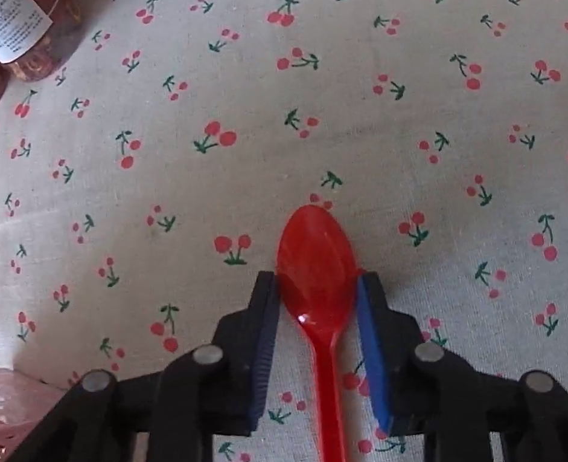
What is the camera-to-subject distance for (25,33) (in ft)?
0.43

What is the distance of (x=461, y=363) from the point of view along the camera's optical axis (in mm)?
75

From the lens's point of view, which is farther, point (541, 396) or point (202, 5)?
point (202, 5)

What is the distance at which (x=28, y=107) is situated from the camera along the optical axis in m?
0.16

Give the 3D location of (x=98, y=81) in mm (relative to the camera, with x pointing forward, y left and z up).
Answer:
(156, 93, 70)

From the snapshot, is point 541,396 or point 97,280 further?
point 97,280

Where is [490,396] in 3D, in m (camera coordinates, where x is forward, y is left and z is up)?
(0.070, -0.046, -0.040)

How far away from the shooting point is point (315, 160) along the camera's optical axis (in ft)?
0.45

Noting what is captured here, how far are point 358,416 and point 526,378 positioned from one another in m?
0.07

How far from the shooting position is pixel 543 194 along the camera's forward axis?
0.12 metres

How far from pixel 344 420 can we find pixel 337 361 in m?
0.02

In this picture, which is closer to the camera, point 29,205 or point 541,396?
point 541,396

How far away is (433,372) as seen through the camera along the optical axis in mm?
74

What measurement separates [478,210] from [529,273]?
32mm

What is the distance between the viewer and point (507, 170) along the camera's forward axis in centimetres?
12.4

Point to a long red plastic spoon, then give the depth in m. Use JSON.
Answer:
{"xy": [317, 270], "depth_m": 0.121}

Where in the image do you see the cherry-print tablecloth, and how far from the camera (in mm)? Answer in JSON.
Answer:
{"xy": [393, 101], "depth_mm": 135}

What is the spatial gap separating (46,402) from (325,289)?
144mm

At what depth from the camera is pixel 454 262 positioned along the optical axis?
0.12 meters
